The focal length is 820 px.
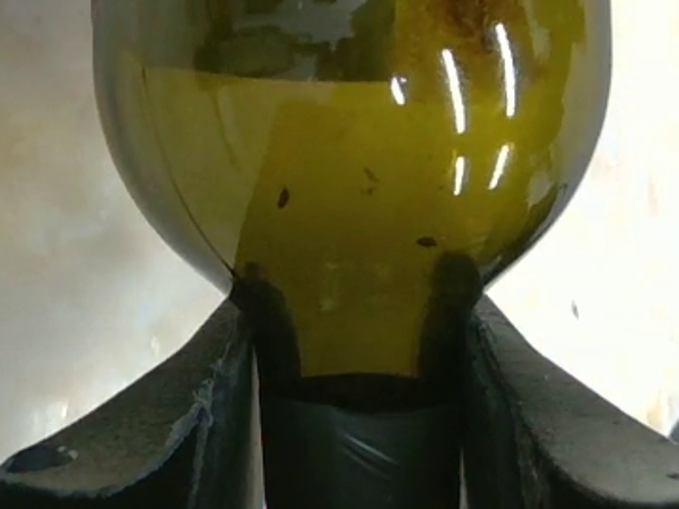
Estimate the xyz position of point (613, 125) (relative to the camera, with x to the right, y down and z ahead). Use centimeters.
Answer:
(11.1, -5.2, 32.6)

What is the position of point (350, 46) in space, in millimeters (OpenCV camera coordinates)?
(1, -24, 91)

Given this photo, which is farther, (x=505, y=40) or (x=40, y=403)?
(x=40, y=403)

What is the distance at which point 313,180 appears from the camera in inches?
3.79

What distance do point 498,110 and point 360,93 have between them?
0.017 metres

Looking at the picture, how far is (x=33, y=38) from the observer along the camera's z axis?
164mm

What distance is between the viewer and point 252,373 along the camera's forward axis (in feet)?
0.373

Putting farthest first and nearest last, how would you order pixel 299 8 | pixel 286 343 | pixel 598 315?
1. pixel 598 315
2. pixel 286 343
3. pixel 299 8

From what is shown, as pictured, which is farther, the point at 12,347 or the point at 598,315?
the point at 598,315

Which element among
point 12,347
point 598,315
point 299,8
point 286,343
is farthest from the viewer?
point 598,315

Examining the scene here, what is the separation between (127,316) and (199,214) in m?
0.083

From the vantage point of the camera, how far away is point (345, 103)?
9.2 centimetres

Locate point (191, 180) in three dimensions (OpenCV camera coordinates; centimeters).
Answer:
(-1.8, -0.9, 10.1)

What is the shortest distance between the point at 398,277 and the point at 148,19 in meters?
0.044

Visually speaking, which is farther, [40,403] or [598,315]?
[598,315]

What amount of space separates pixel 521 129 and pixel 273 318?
4.1 cm

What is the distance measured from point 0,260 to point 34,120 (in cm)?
2.9

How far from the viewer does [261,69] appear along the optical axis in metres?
0.092

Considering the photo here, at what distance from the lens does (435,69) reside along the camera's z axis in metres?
0.093

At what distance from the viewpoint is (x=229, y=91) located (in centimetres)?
9.4

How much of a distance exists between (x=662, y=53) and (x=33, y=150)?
29.2cm

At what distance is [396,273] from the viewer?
103mm

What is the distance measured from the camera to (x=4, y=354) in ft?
0.531
